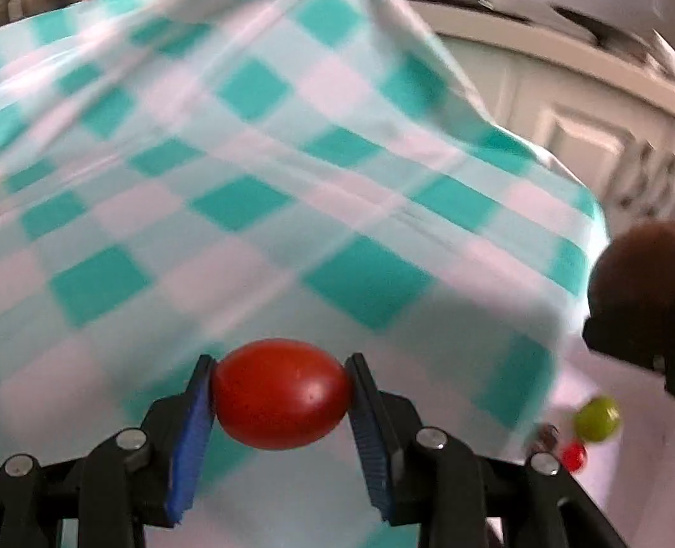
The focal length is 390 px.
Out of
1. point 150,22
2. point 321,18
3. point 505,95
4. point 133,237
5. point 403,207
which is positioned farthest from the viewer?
point 505,95

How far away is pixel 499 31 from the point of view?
0.425 meters

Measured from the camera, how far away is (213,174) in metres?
0.292

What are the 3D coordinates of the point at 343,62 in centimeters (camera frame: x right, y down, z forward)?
(1.2, -21.0, 34.7)

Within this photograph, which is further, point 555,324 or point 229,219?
point 229,219

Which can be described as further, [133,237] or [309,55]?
[309,55]

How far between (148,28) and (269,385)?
51.9 centimetres

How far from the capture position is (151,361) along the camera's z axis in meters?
0.167

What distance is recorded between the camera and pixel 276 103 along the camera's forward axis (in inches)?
13.69

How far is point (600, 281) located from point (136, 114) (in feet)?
1.331

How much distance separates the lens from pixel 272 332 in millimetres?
187

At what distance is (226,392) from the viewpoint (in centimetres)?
9.7

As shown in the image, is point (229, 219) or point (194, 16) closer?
point (229, 219)

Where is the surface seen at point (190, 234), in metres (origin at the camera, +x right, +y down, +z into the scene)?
(-0.094, -0.025, 0.237)

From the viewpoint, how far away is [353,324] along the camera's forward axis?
0.193 m

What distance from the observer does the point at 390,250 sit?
0.774 feet

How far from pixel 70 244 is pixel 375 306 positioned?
8.19 inches

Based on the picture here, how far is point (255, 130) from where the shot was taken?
1.120 feet

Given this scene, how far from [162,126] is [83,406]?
293mm

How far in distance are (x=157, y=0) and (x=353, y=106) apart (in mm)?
372

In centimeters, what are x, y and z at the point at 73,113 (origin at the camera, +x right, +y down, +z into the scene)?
(-29.5, -18.7, 34.2)

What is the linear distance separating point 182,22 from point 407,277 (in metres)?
0.409

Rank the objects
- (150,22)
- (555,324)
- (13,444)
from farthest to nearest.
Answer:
(150,22) → (555,324) → (13,444)
